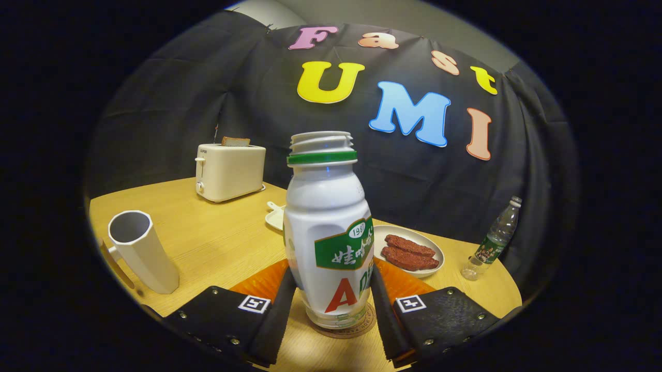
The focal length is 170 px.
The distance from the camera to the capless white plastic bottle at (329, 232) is 0.081 metres.
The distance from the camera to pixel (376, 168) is 0.684 metres.
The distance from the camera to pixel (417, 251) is 0.323 metres.
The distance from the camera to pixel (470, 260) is 0.265 metres.
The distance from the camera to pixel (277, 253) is 0.280 metres.
